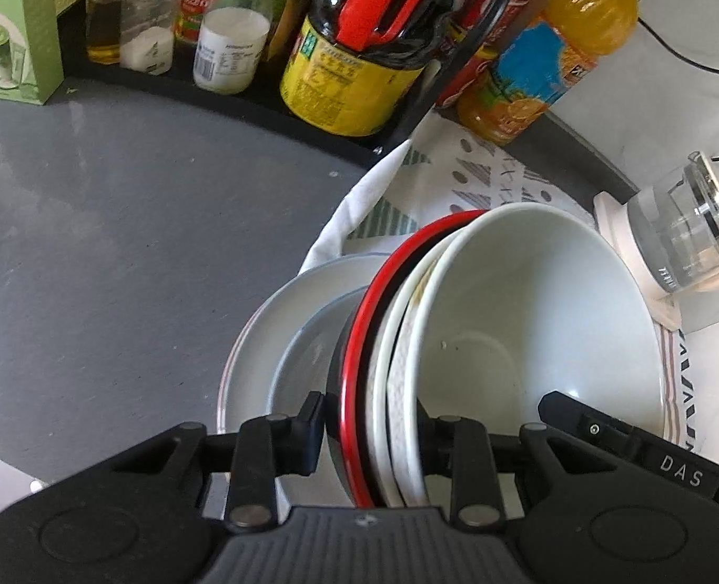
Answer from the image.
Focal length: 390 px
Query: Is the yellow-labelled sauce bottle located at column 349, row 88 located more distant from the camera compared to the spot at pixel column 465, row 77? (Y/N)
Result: N
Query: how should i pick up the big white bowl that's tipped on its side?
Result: grip it firmly by the rim and lift it slowly so the bowls next to it don't slide or knock together.
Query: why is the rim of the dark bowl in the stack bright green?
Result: it's not green, the rim on that dark bowl is red.
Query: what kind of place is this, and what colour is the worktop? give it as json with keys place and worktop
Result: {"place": "kitchen", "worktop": "grey"}
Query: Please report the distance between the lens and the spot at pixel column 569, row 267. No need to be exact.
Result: 6 inches
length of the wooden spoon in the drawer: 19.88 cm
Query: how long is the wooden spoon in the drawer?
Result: the wooden spoon in the drawer is 19.88 cm long.
